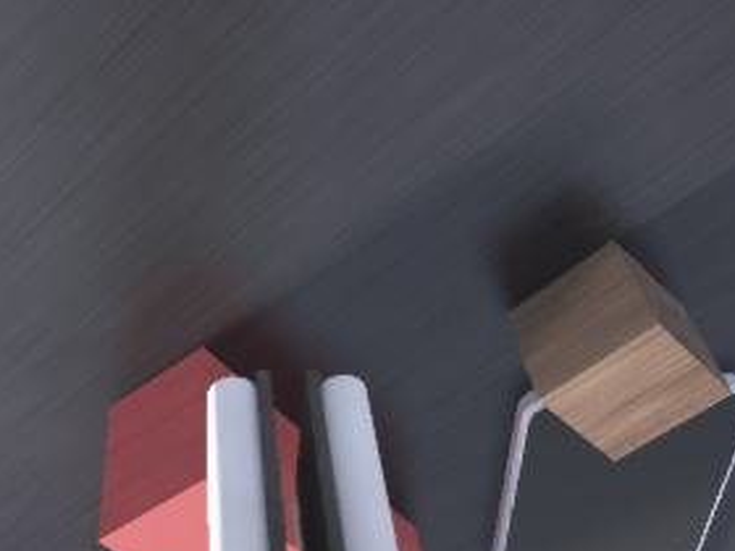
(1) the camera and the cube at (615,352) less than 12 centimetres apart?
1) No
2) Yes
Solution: 1) No
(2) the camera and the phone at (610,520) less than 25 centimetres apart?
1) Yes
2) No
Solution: 2) No
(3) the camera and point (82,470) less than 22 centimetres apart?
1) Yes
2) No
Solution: 2) No
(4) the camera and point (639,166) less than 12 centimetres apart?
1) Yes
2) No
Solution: 2) No
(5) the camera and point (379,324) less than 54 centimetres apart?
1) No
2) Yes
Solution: 2) Yes
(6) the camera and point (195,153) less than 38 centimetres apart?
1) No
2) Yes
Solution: 2) Yes
